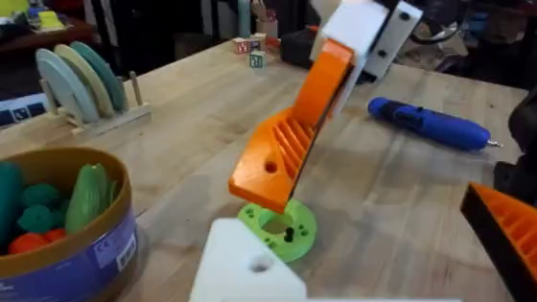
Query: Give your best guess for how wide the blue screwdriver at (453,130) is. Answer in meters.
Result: 0.044 m.
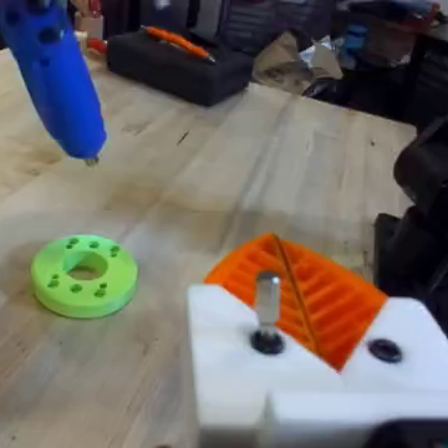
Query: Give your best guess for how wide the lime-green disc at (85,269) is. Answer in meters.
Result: 0.085 m.
